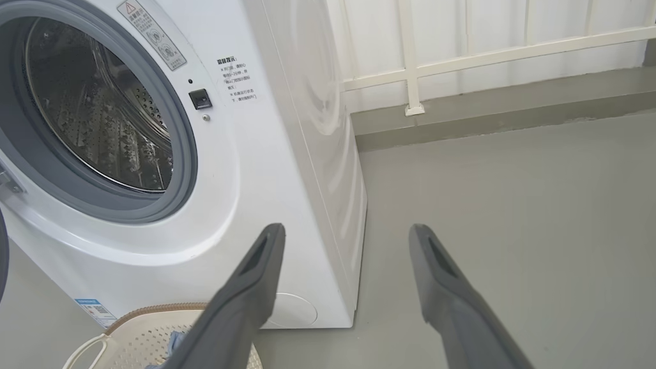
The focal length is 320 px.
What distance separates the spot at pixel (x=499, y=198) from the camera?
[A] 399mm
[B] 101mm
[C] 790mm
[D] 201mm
[C]
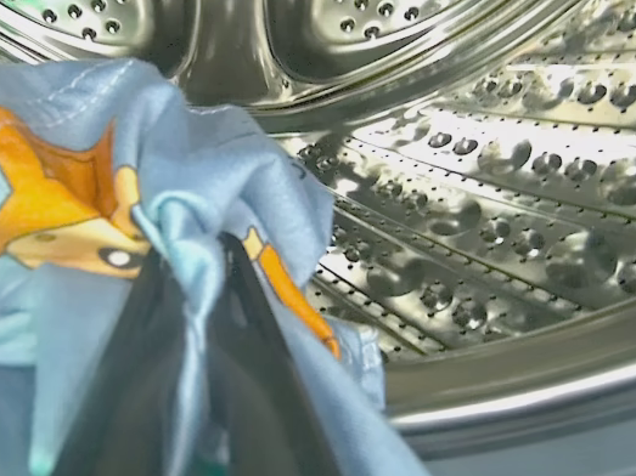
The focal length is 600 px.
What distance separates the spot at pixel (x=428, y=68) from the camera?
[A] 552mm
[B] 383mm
[B]
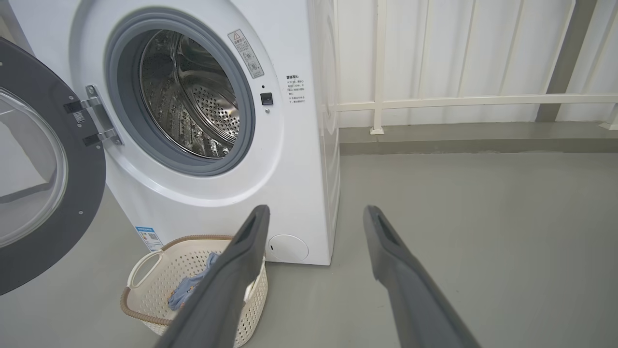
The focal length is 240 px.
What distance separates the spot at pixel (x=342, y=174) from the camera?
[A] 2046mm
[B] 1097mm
[B]
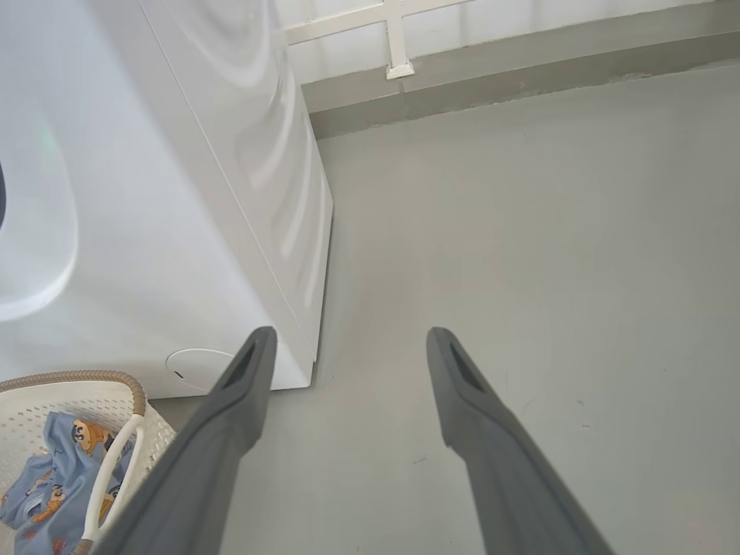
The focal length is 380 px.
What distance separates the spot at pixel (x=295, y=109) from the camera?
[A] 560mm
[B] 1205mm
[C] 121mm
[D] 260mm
[A]
